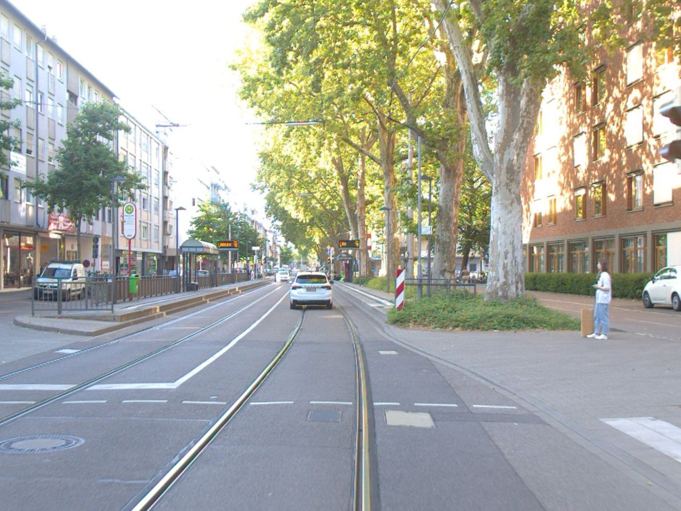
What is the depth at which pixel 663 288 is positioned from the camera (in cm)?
2960

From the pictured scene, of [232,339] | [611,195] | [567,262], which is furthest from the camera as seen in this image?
[567,262]

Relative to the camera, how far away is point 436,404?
31.9ft

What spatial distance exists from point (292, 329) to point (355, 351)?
5793 millimetres

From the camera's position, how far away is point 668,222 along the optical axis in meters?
38.1

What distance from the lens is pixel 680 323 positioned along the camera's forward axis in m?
22.5

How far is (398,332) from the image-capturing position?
64.7ft

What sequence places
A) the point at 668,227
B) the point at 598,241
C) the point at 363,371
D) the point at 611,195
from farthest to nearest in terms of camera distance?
the point at 598,241 → the point at 611,195 → the point at 668,227 → the point at 363,371

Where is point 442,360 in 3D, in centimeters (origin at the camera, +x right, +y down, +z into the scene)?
(179, 175, 1452)

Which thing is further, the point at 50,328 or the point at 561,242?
the point at 561,242

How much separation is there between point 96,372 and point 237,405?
3.82m

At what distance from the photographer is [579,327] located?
20.6m

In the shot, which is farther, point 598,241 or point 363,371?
point 598,241

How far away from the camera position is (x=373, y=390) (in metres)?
10.6

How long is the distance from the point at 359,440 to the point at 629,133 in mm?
38453

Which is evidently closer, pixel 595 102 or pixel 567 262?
pixel 595 102

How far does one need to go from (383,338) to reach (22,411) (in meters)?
10.6

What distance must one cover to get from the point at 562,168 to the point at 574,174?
259 cm

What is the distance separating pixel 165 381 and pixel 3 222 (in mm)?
36830

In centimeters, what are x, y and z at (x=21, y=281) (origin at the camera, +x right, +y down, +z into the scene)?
(-1842, 143, 4741)

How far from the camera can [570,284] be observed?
45870mm

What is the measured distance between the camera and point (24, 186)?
140 ft

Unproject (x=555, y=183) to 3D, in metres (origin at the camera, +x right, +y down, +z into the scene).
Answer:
(14.06, -4.49, 54.74)
